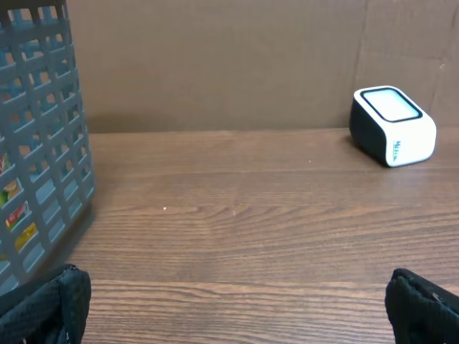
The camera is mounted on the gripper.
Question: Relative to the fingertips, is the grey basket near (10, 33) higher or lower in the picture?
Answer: The grey basket near (10, 33) is higher in the picture.

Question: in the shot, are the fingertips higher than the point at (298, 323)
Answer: Yes.

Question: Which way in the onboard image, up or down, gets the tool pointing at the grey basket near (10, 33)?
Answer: Up from the camera's view.

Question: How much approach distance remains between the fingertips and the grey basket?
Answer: 17.8 cm from the fingertips.

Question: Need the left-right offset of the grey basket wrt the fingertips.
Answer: Should be 16.5 cm left.

